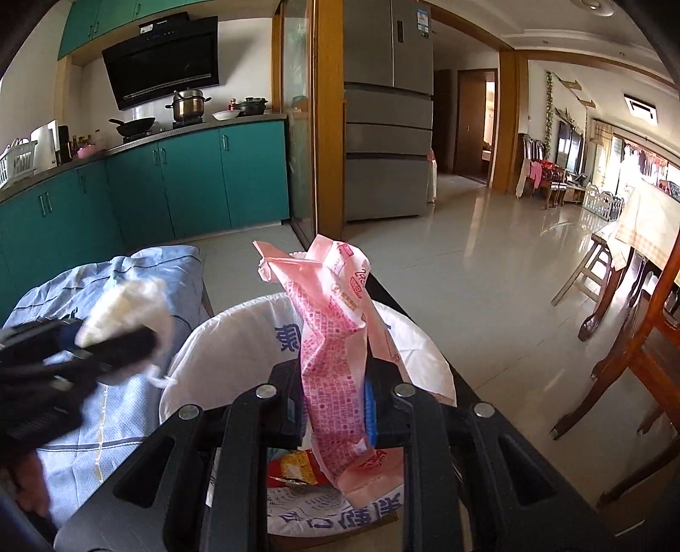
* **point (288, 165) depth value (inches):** 64
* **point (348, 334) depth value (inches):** 4
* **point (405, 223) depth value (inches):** 76
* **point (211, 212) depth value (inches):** 62
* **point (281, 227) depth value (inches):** 71
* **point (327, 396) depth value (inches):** 3
